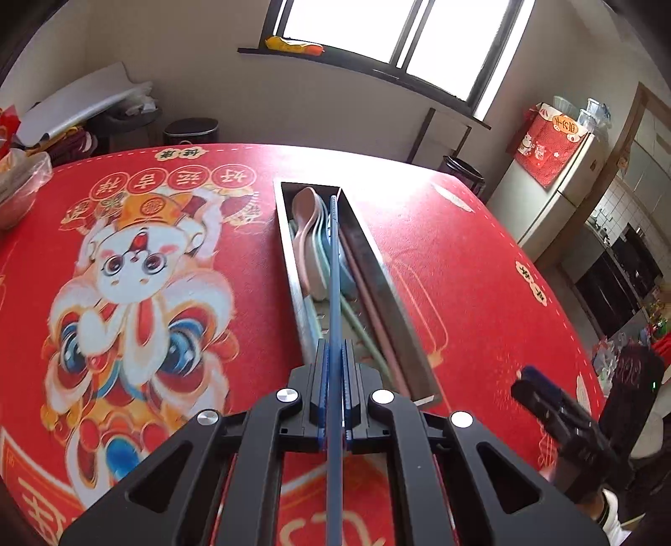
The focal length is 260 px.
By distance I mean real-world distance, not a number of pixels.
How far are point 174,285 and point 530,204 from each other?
192.4 centimetres

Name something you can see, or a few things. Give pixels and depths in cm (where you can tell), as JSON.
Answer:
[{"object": "plastic bowl", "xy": [21, 185]}, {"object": "long steel tray", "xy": [394, 294], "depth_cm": 22.8}, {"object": "red tablecloth", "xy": [126, 273], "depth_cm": 20.2}, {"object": "blue chopstick", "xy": [334, 269]}]

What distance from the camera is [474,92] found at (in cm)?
120.8

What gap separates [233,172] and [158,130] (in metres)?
0.93

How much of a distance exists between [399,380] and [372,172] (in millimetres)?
420

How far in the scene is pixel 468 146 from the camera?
4.567 feet

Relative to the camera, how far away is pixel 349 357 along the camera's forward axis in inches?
4.18

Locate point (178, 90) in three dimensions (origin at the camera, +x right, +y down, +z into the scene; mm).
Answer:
(-661, -804, 730)

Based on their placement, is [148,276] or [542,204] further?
[542,204]

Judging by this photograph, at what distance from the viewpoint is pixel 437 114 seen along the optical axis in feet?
3.88

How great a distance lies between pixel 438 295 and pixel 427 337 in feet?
0.23

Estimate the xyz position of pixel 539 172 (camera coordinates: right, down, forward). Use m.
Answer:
(1.363, -0.708, 1.192)

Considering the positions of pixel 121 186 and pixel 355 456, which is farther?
pixel 121 186

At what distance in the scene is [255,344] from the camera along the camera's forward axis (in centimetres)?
20.4

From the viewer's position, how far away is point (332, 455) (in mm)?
91

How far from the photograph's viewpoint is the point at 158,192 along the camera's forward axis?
0.29 metres

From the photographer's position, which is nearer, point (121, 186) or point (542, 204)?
point (121, 186)

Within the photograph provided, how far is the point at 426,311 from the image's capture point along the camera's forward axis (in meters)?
0.28
